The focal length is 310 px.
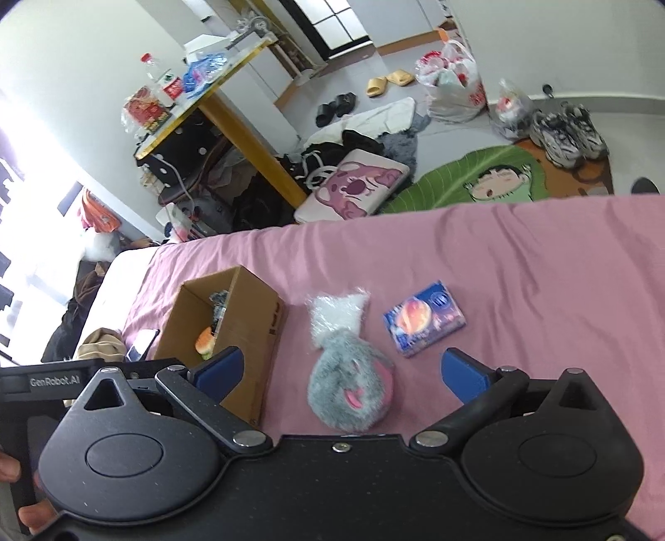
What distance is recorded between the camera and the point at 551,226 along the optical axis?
0.851 feet

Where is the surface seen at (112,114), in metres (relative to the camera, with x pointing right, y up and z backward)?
(-1.113, 0.776, -1.032)

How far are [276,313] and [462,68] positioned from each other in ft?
3.582

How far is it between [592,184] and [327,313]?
86.3 cm

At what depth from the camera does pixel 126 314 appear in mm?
714

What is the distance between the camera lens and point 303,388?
0.322 m

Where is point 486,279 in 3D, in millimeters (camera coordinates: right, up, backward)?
(139, -4, -276)

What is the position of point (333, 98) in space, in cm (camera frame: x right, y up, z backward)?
(-5.8, 115.7, -180.3)

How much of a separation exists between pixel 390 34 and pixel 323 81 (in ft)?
2.187

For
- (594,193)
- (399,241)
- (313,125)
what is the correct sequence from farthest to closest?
(313,125)
(594,193)
(399,241)

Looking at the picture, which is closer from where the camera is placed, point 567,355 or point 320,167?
point 567,355

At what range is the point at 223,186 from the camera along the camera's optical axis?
1.440 metres

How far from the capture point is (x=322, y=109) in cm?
158.6

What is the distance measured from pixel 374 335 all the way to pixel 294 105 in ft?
7.415

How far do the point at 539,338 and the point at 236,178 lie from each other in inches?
59.73

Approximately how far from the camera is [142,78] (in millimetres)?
1059

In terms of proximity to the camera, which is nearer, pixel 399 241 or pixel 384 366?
pixel 384 366

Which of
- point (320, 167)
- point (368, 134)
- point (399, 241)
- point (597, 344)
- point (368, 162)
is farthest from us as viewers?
point (368, 134)

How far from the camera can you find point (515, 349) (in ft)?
0.751

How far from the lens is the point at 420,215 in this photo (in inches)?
14.21

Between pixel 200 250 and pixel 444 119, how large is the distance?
1.030 m

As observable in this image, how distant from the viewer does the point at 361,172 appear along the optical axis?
40.97 inches

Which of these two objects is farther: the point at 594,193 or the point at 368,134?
the point at 368,134
